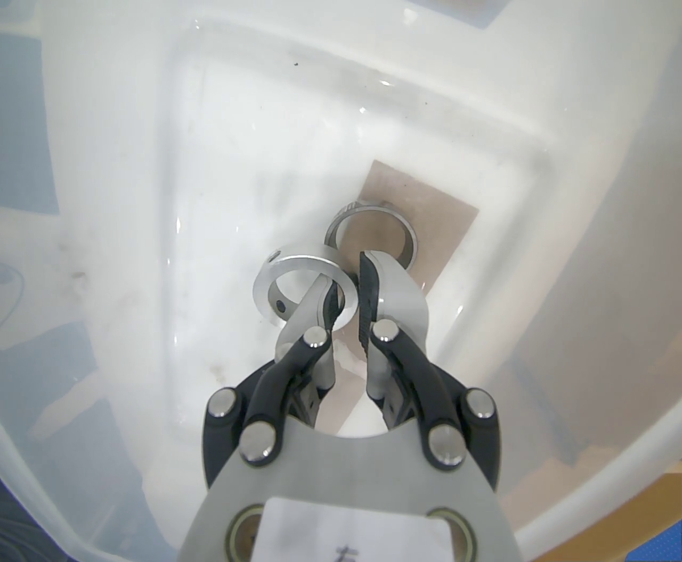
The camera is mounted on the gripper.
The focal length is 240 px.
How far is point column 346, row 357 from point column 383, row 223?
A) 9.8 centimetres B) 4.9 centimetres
A
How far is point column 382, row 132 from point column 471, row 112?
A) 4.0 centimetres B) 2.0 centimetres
A
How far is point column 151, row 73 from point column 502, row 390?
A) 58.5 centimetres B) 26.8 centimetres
B
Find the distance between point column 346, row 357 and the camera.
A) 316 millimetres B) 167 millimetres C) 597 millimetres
B
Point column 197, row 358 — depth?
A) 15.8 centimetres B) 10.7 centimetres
A
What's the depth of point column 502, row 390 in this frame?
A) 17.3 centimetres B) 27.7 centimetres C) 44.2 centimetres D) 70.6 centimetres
A
